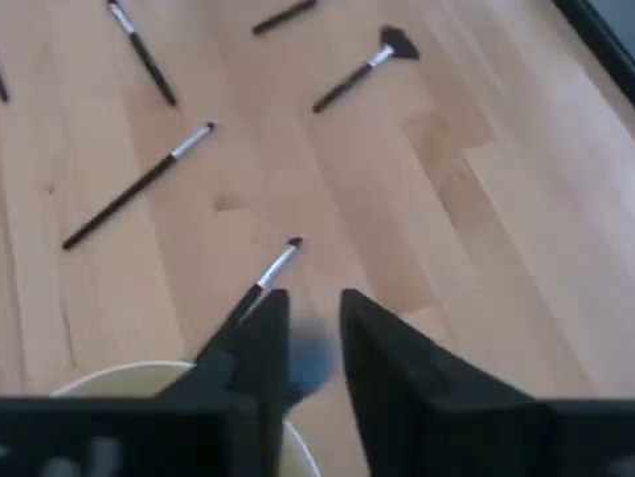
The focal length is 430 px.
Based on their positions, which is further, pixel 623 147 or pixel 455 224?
pixel 623 147

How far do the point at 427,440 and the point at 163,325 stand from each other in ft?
0.814

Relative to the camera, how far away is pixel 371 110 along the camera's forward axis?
1.314 ft

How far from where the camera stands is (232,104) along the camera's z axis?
365 millimetres

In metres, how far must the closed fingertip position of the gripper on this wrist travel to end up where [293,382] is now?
0.195

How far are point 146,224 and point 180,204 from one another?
29 millimetres

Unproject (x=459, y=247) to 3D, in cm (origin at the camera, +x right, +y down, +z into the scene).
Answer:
(11.7, 0.7, 36.5)

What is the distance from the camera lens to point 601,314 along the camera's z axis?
0.375 metres

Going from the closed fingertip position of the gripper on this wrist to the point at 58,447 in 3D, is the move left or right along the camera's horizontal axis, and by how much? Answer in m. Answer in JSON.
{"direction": "left", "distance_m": 0.022}

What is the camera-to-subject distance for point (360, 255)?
33.9 cm

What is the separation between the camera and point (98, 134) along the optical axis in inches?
12.70

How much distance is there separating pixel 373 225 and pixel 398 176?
0.056m

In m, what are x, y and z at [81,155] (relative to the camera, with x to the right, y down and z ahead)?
(-0.180, -0.063, 0.312)

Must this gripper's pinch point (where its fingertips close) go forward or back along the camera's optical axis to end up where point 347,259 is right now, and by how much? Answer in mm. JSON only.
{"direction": "forward", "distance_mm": 226}

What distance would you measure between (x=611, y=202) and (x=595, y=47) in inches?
8.26

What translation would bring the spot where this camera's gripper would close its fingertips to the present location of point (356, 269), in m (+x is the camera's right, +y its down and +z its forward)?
(0.028, 0.005, 0.224)

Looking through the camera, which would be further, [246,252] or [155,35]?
[155,35]

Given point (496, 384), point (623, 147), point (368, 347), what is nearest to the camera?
point (496, 384)

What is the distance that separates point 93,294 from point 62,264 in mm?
31

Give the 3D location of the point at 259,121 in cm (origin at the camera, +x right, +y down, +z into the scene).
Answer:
(-5.0, -10.0, 36.5)

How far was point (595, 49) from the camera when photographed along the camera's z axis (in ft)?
1.695

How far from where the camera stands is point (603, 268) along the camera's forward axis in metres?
0.395

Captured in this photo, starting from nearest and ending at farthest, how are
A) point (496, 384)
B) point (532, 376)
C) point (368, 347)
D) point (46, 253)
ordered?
point (496, 384), point (368, 347), point (46, 253), point (532, 376)

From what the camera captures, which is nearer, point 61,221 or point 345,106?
point 61,221

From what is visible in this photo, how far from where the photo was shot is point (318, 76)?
0.401 meters

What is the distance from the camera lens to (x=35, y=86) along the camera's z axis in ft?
1.066

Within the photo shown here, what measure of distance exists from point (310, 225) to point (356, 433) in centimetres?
15.2
